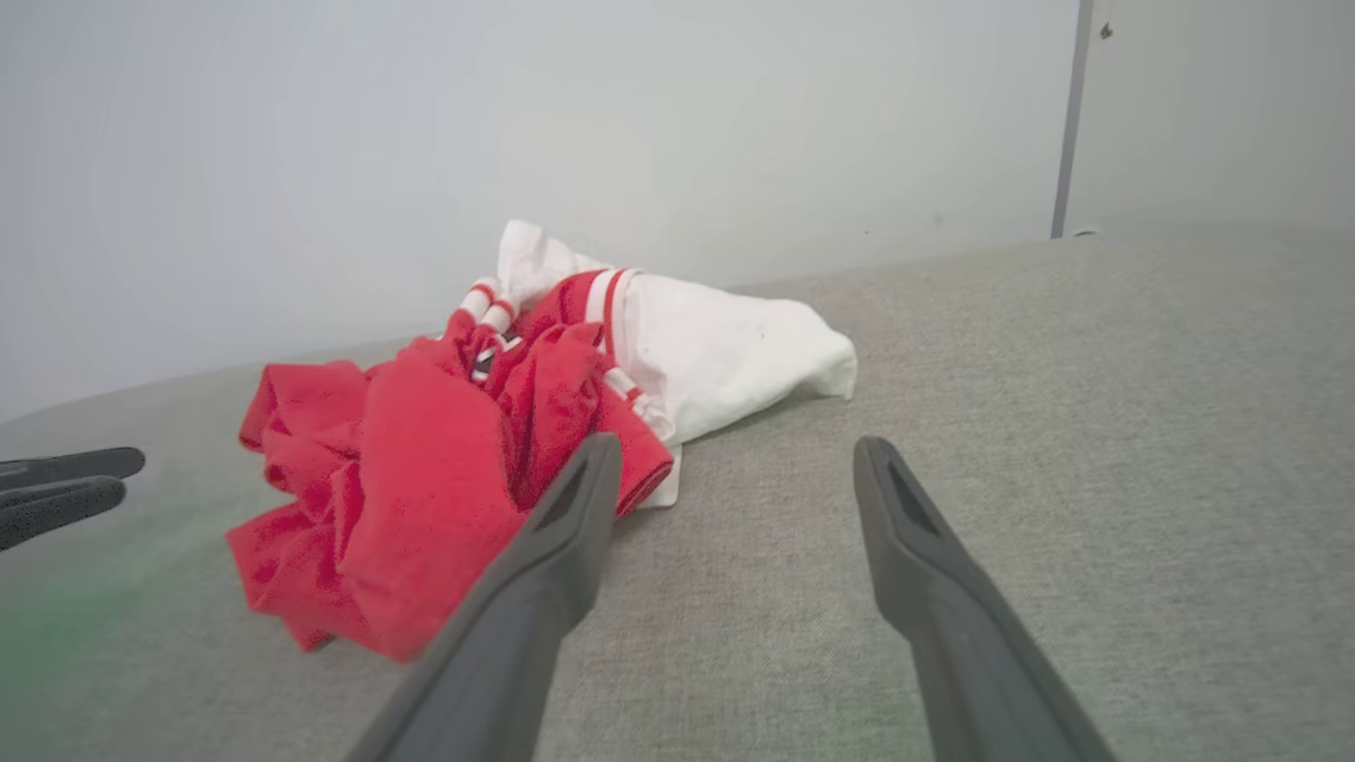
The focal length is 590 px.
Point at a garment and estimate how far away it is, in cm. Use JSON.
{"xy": [413, 448], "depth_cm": 15.7}
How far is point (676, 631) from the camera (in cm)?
16.9
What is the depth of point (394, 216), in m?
0.506
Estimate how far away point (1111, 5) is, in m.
0.453
